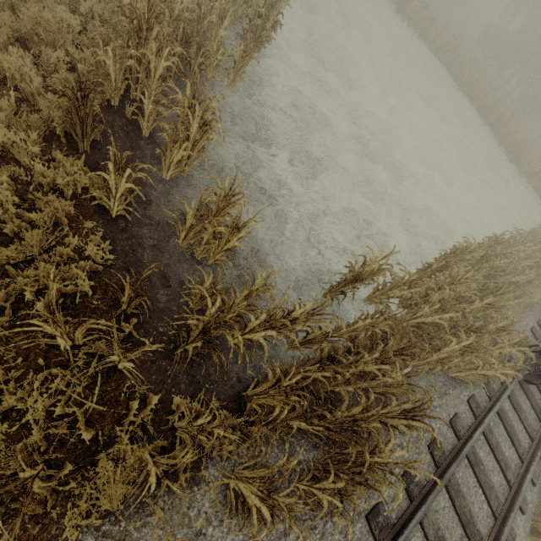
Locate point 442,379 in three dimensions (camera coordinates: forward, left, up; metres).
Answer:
(6.75, -4.29, -2.71)

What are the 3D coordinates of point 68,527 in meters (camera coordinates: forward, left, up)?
(2.82, 2.11, -2.68)

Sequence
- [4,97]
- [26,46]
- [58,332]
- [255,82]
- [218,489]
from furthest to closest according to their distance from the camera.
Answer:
[255,82] > [26,46] > [4,97] > [218,489] > [58,332]

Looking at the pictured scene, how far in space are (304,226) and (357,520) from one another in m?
6.03

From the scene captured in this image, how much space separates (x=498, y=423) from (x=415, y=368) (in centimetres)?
301

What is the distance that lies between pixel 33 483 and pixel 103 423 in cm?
103

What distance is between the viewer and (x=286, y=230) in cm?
698

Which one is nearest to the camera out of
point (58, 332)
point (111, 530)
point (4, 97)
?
point (58, 332)

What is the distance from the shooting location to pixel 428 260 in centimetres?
1025

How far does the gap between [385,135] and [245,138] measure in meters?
8.59

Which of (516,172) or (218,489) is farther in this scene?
(516,172)

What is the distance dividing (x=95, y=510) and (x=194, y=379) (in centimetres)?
183

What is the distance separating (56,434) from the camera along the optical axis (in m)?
3.41

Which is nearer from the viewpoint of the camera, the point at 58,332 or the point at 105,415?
the point at 58,332

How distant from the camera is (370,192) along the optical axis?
10.0 m

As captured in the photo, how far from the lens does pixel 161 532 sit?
317 centimetres

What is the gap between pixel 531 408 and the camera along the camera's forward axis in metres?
8.05

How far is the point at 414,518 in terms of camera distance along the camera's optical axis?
4.42m

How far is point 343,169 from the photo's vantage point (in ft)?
31.7

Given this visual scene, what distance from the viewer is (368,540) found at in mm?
4141

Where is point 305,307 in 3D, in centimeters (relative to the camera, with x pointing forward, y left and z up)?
(440, -57, -60)
